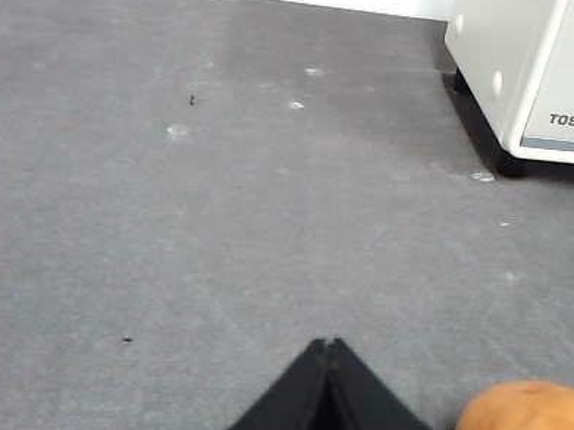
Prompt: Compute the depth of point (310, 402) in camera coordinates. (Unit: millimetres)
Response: I'd estimate 101 millimetres.

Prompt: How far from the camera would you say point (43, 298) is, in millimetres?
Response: Roughly 305 millimetres.

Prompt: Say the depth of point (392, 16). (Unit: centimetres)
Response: That's 73.0 centimetres.

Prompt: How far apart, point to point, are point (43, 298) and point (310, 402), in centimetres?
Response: About 23.3 centimetres, straight-line.

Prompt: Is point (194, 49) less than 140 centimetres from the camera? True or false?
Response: true

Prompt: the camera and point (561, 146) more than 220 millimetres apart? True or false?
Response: true

